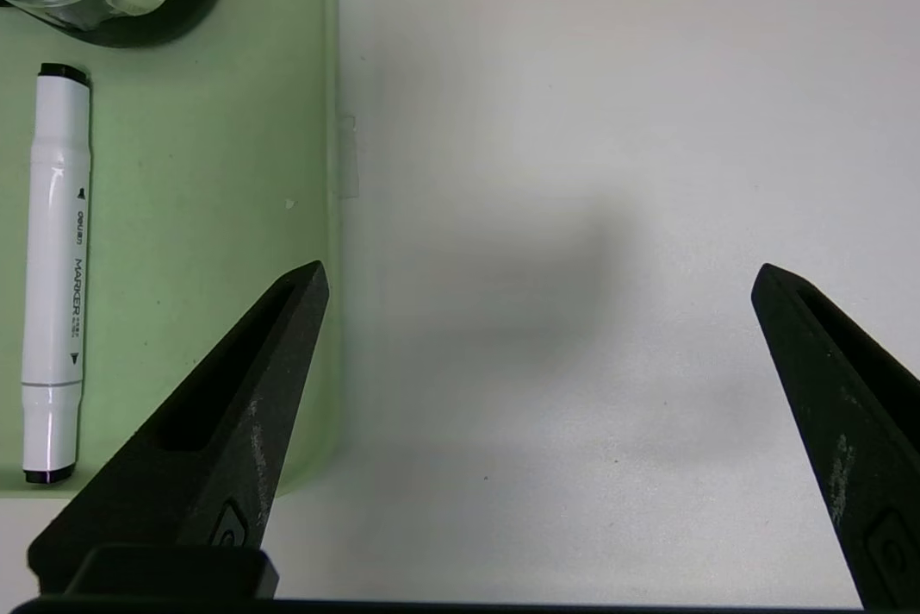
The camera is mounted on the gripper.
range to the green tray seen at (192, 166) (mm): 210
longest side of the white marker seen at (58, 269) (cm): 15.1
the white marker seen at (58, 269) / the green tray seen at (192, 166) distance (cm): 6.0
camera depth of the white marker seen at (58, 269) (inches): 7.9
